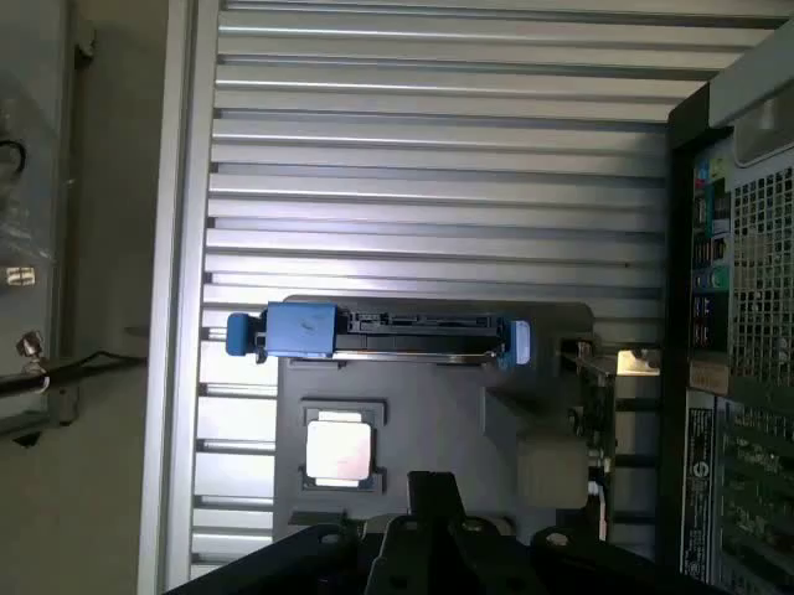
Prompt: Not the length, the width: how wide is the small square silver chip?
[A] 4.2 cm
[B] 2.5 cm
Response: [A]

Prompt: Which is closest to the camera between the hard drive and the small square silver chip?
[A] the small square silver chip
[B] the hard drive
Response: [B]

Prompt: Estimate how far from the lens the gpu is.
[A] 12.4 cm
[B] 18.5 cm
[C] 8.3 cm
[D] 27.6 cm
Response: [D]

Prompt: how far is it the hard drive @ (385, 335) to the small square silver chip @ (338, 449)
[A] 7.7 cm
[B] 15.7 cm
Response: [B]

